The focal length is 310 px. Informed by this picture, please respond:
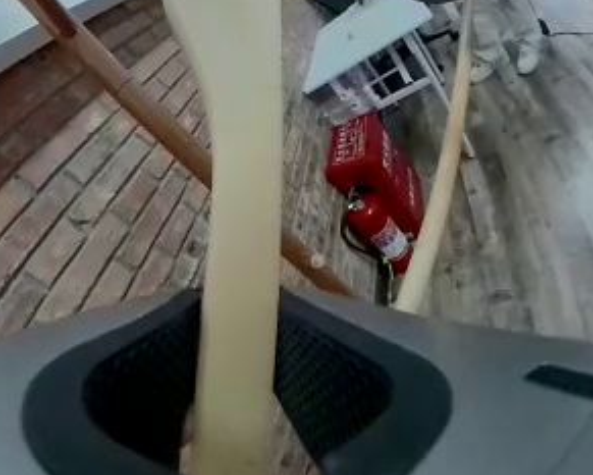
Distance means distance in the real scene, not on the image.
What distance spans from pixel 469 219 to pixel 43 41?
5.046 feet

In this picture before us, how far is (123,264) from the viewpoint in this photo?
52.1cm

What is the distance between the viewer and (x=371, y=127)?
47.16 inches

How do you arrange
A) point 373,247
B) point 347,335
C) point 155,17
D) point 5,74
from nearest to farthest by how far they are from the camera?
point 347,335, point 5,74, point 155,17, point 373,247

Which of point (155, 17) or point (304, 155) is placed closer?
point (155, 17)

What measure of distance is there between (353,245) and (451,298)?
419mm

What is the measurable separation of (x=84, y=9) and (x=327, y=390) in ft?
2.267

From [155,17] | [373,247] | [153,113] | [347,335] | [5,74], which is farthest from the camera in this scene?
[373,247]

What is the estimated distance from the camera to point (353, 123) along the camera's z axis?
1.240 meters

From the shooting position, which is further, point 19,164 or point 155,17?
point 155,17

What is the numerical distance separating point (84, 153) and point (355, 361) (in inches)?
23.50

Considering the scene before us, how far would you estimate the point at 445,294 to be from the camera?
1202 mm

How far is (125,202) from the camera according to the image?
1.772 feet

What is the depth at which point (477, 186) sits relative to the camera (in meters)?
1.343

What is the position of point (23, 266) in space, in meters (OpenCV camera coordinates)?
(-0.416, 0.074, 0.378)

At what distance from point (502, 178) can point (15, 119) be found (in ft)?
5.483

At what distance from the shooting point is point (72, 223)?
0.451m

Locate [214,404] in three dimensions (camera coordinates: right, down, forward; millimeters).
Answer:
(-26, 61, 108)

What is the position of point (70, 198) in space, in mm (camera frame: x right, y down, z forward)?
(-394, -48, 450)

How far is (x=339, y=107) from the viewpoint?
1.244 meters

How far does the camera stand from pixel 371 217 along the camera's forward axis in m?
1.142

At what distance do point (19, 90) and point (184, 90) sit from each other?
0.423 metres

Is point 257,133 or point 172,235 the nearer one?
point 257,133
